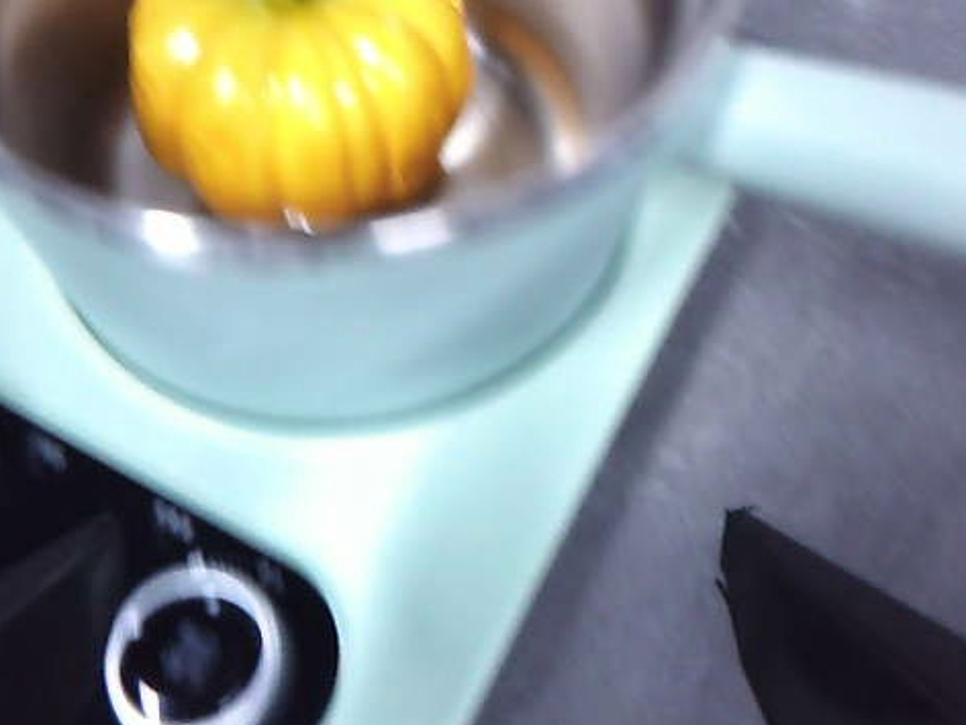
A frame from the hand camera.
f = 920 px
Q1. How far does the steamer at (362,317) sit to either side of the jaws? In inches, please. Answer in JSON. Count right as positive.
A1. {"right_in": -0.4}

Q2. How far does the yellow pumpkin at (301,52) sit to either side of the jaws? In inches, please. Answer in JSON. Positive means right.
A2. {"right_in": -1.0}

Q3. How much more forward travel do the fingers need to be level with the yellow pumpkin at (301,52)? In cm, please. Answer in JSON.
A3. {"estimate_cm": 10.3}

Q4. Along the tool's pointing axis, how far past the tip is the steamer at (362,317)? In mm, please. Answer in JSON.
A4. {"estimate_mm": 44}

